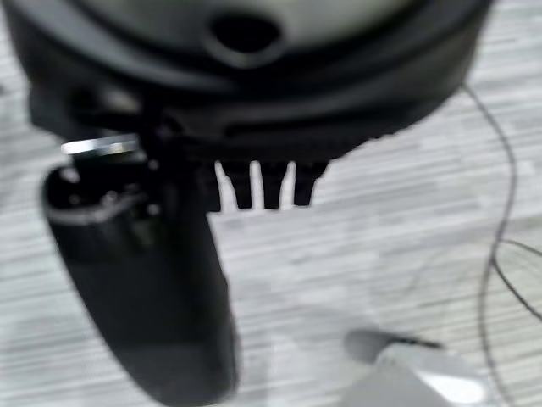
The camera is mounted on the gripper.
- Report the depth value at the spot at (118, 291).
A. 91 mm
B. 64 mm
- B. 64 mm
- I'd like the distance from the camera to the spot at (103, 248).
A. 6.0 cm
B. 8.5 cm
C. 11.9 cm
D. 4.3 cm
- A. 6.0 cm
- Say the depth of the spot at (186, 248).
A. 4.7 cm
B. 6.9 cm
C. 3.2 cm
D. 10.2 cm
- B. 6.9 cm
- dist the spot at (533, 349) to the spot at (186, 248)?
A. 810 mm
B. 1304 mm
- A. 810 mm
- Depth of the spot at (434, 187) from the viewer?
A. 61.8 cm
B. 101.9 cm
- A. 61.8 cm
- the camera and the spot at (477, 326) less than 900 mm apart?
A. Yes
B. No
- A. Yes
